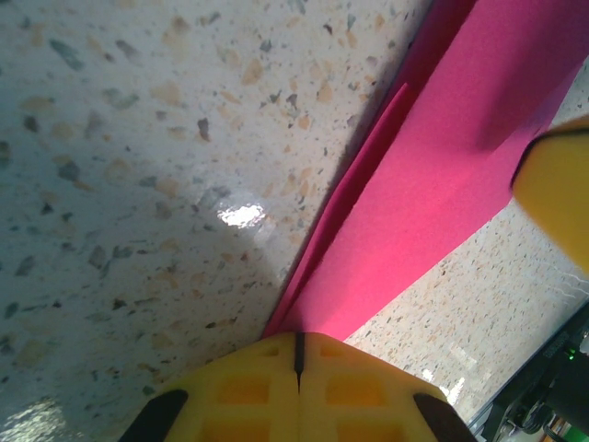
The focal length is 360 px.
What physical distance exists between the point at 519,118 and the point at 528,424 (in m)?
0.310

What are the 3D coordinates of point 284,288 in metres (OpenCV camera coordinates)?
(-0.002, 0.016, 0.084)

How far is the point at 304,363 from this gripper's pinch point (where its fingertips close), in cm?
2.1

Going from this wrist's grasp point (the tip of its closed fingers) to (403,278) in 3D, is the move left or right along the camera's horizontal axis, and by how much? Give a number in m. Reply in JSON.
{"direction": "right", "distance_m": 0.034}

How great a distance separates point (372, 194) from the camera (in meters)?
0.088

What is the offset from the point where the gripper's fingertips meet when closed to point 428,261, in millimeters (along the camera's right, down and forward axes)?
(44, -21, 28)

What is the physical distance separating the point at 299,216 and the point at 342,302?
32 mm

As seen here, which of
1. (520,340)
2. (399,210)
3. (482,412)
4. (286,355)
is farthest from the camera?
(482,412)

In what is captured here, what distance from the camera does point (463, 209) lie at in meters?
0.120

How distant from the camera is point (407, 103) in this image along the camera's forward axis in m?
0.082

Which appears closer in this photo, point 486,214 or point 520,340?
point 486,214

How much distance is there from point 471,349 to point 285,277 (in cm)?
16.0

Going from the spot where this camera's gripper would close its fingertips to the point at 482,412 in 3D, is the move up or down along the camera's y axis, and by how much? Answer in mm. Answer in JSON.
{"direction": "down", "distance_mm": 119}

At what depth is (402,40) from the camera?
76mm

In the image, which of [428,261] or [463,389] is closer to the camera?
[428,261]

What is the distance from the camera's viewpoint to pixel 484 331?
195 mm

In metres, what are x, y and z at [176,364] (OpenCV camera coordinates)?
(-0.024, 0.030, 0.073)

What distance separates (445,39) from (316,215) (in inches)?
1.97

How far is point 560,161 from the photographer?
7.0 centimetres

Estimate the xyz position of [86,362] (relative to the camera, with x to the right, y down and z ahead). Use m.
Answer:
(-0.036, 0.024, 0.061)

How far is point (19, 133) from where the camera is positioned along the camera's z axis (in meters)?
0.044

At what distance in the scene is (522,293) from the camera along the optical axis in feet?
0.698

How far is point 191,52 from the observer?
52mm

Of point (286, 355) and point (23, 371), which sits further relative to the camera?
point (286, 355)

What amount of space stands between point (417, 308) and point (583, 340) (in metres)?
0.354

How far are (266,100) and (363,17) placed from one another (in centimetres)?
2.6

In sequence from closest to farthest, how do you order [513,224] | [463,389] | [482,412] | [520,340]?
1. [513,224]
2. [463,389]
3. [520,340]
4. [482,412]
